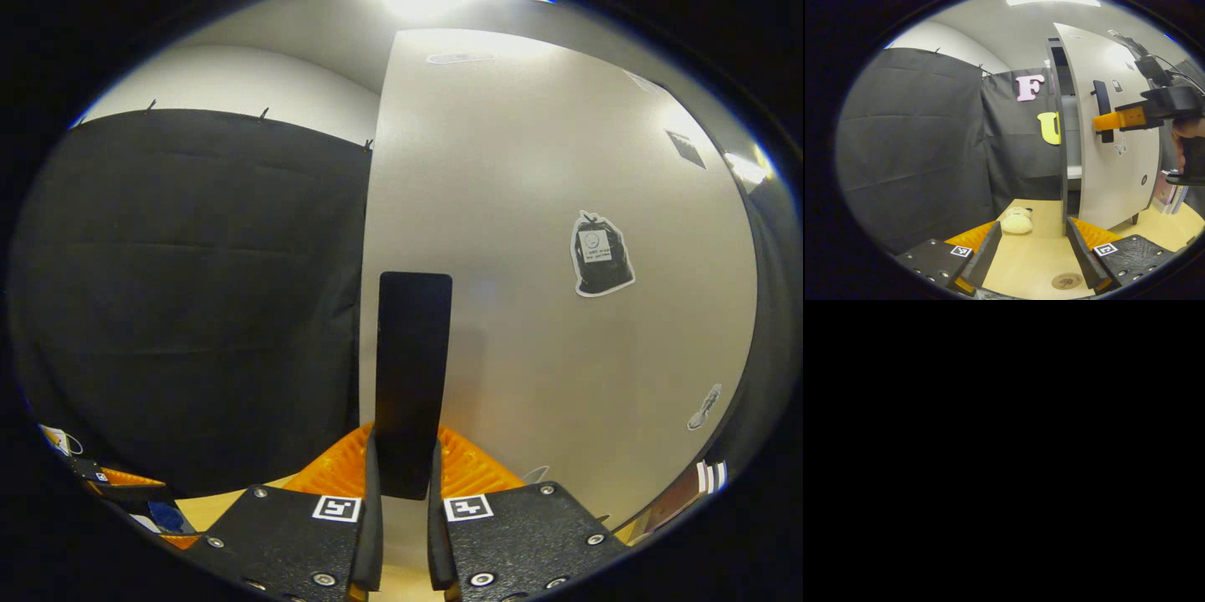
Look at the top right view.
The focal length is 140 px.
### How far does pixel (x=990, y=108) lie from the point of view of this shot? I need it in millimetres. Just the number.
1278

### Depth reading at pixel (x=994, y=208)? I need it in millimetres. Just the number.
1305

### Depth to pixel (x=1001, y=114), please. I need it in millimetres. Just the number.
1244

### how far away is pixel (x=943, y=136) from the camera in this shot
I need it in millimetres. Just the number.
922

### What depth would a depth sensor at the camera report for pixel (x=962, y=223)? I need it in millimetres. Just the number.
935

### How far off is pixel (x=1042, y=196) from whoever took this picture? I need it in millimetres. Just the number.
1117

